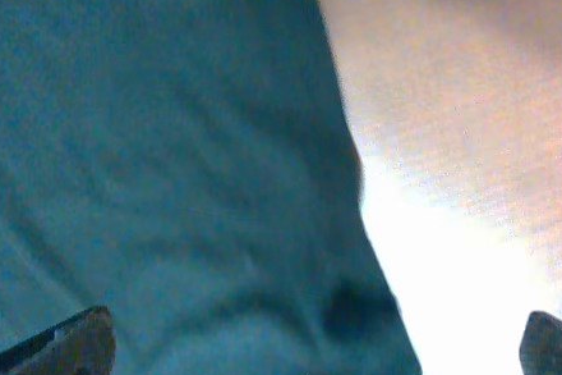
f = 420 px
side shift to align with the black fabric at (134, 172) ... left 9.5 centimeters
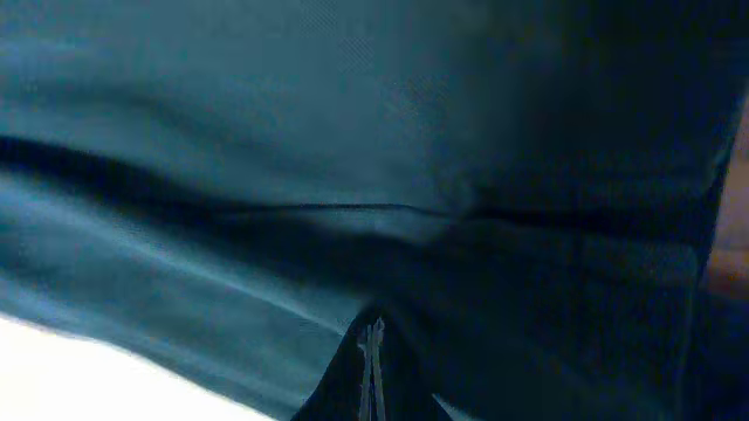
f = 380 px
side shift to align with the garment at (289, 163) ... left 2.5 centimeters
